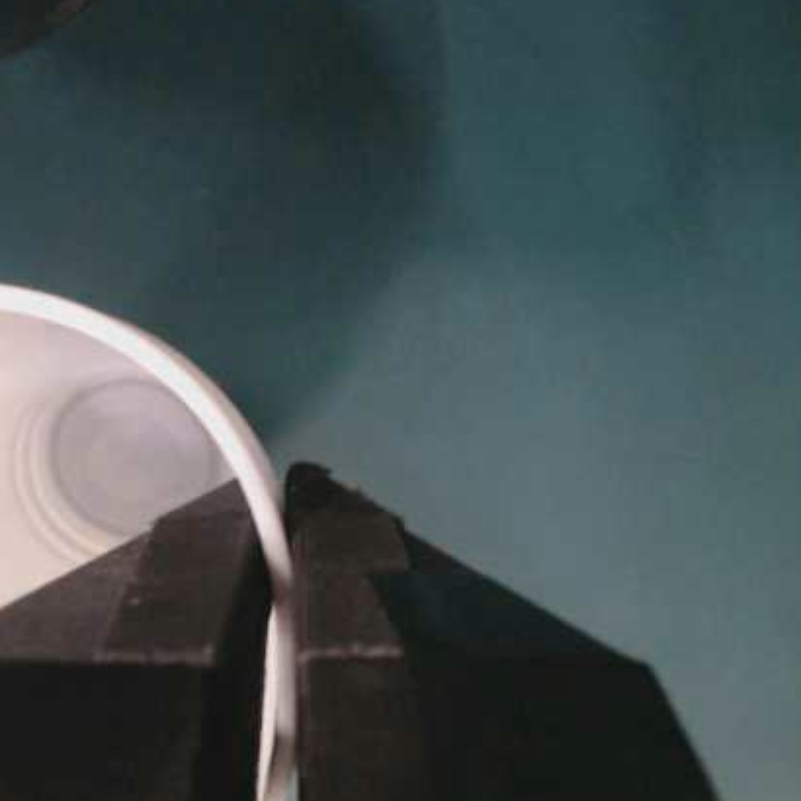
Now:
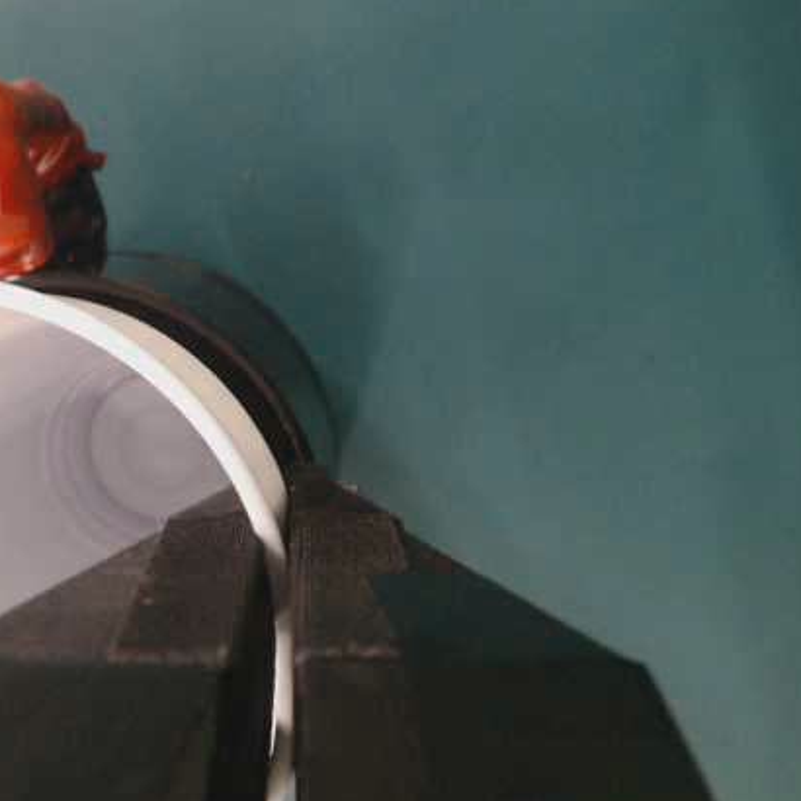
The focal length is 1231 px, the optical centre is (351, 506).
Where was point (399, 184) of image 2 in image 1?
out of view
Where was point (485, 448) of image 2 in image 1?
out of view
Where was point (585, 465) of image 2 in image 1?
out of view
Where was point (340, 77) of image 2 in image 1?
out of view
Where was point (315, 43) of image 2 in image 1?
out of view
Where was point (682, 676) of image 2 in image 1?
[639, 136]
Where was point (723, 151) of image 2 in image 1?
out of view
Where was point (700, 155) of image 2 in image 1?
out of view
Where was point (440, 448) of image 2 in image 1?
out of view
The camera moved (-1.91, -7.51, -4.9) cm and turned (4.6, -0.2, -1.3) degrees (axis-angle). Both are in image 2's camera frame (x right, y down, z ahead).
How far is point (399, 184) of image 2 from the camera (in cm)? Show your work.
In image 1: out of view, so can't triangulate
Depth by eye ≈ 21.9 cm
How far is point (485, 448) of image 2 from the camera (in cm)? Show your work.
In image 1: out of view, so can't triangulate
Depth by eye ≈ 23.1 cm
